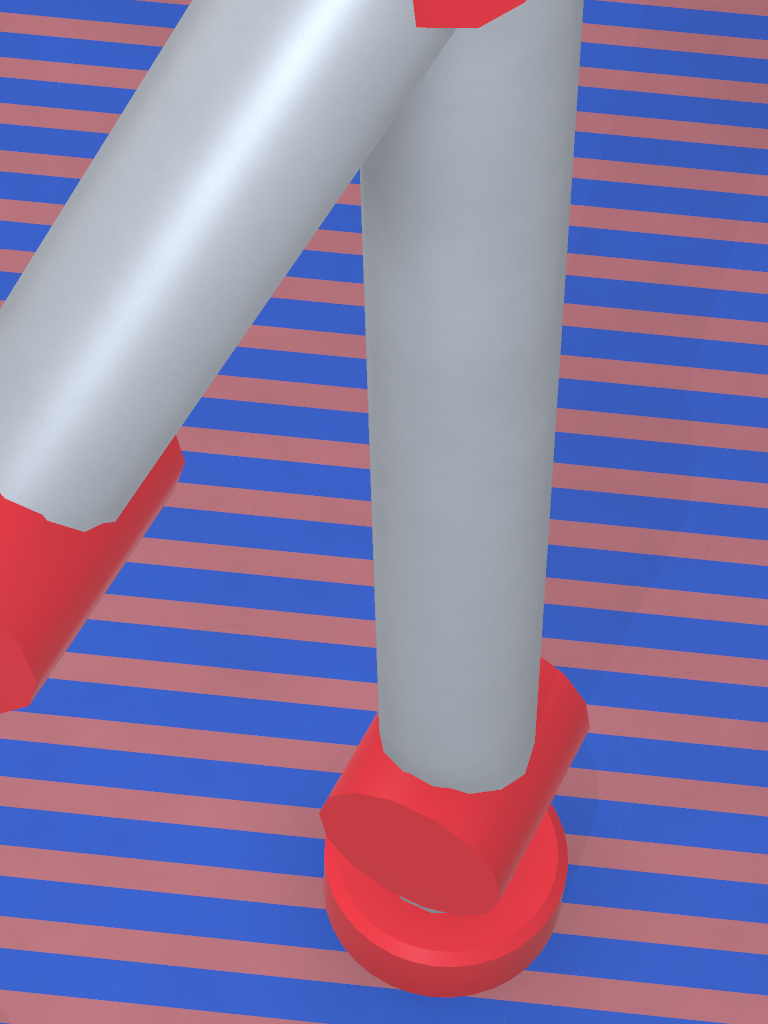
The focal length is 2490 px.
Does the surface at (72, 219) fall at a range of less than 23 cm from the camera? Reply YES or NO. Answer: NO.
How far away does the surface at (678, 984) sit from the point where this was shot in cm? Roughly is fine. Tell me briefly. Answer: About 91 cm from the camera.
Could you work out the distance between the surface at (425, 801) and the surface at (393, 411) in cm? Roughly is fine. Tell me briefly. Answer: It's about 19 cm.
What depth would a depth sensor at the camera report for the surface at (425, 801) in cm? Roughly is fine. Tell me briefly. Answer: Estimated at 81 cm.
